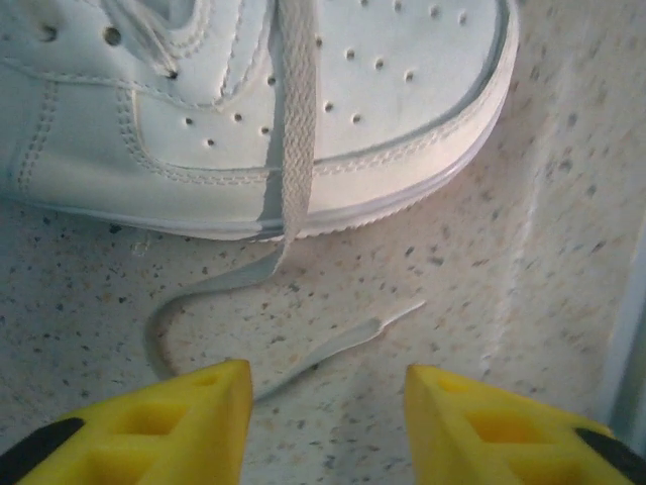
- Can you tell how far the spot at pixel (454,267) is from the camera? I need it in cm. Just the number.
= 14.5
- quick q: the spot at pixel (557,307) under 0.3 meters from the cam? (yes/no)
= yes
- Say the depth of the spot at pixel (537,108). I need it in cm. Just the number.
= 14.3
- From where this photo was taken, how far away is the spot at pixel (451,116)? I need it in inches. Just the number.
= 3.8
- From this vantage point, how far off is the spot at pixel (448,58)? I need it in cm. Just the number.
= 9.2
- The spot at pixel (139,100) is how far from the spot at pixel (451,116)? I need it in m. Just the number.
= 0.075
